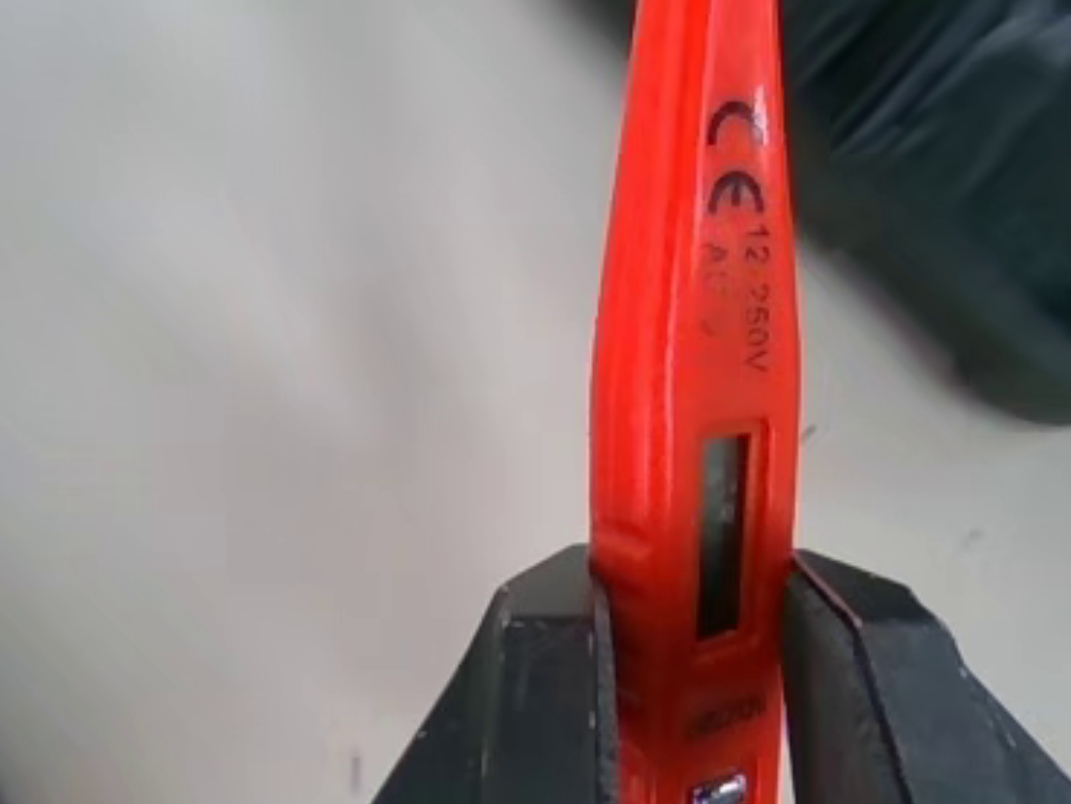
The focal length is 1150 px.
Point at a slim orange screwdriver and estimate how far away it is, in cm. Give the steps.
Position in the image: (689, 407)
Endpoints: (590, 422), (799, 422)
Size in the image = 799 - 590 = 209 px
Physical size ≈ 1.7 cm
Distance = focal length × physical size / size in the image = 1150 × 1.7 / 209 = 9.4 cm
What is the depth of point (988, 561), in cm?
18.6
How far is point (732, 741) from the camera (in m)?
0.096
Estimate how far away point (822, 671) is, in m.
0.084
